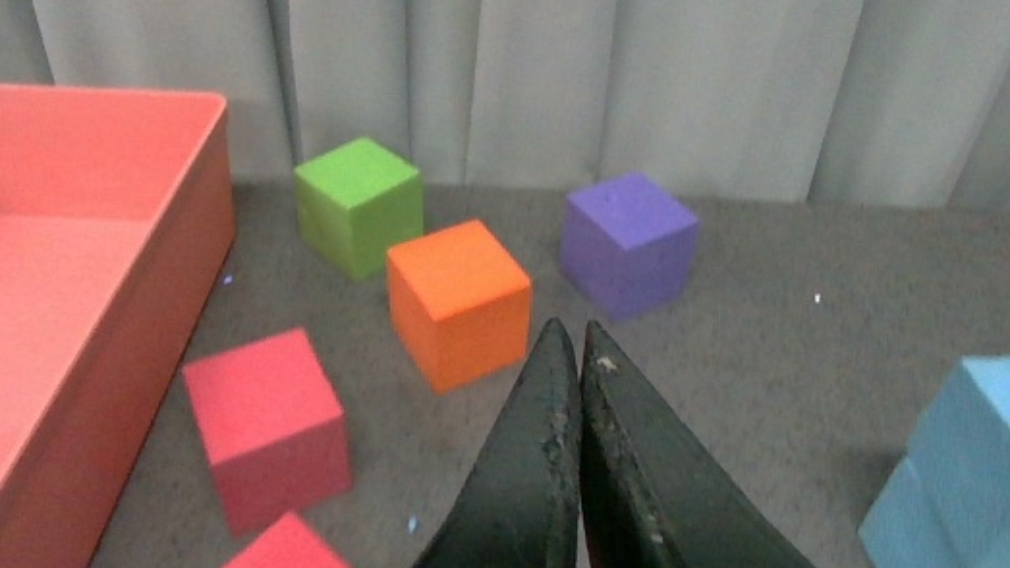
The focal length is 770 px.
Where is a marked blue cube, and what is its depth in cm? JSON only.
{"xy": [628, 234], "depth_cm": 45.5}
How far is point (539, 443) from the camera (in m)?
0.075
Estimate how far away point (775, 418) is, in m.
0.428
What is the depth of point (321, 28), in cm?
51.0
